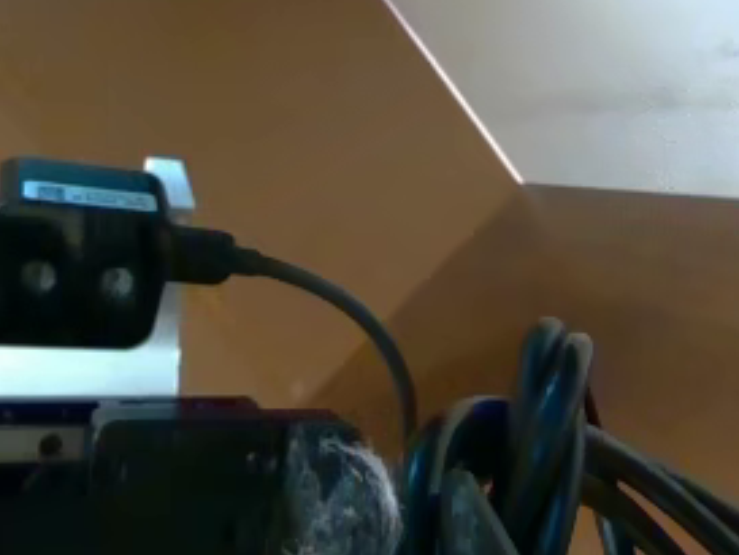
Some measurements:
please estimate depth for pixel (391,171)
115.8 centimeters
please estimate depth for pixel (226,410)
25.7 centimeters
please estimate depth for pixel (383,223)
116.1 centimeters
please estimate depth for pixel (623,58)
83.0 centimeters
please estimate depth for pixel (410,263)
118.1 centimeters
